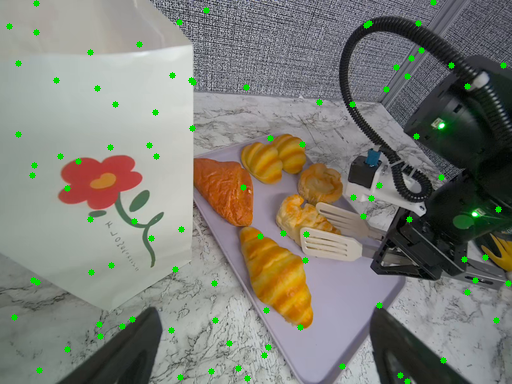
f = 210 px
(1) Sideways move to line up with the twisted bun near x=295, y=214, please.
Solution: 56 millimetres right
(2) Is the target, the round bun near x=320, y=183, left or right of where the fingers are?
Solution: right
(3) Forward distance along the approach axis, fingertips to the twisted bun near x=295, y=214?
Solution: about 240 millimetres
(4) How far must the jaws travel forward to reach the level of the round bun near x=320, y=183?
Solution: about 297 millimetres
